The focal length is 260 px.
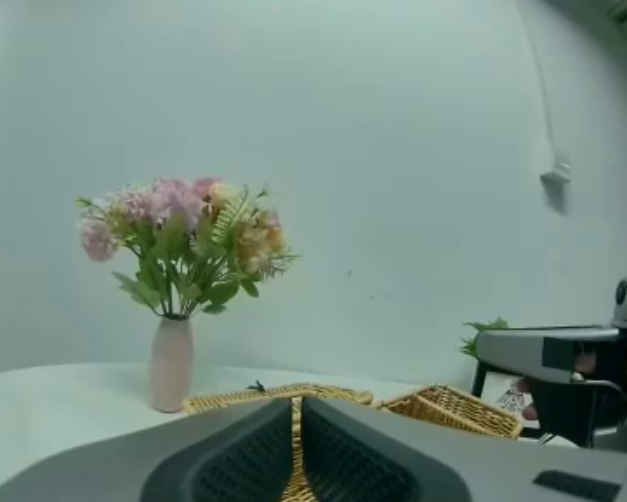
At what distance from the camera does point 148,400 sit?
0.974 ft

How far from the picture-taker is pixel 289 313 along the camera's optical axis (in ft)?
1.708

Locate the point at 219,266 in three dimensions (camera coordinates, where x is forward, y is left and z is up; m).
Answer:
(0.303, 0.113, -0.018)

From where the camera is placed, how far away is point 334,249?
1.768 feet

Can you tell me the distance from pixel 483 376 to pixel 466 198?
39.4cm

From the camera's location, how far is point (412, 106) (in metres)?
0.579

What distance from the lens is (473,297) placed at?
56.8cm

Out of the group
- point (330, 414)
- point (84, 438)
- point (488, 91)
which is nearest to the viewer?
point (330, 414)

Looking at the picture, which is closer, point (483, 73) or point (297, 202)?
point (297, 202)

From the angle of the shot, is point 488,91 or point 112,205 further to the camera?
point 488,91

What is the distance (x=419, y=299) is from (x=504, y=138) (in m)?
0.501

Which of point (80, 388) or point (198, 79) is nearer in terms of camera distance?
point (80, 388)

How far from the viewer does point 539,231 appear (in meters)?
0.599

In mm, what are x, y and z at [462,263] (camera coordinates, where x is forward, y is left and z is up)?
(568, -346, -24)

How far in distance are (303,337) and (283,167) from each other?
358 mm

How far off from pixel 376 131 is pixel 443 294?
397 mm

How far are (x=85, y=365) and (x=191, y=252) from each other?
12.16 inches

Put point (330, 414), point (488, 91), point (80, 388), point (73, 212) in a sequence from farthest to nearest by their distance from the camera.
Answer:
point (488, 91) → point (73, 212) → point (80, 388) → point (330, 414)

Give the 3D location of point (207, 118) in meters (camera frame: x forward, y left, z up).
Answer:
(0.536, 0.234, 0.301)

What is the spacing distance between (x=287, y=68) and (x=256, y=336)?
2.008ft

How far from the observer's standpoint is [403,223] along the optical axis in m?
0.558

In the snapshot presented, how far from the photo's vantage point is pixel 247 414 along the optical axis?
0.082m

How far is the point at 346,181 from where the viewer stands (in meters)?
0.551
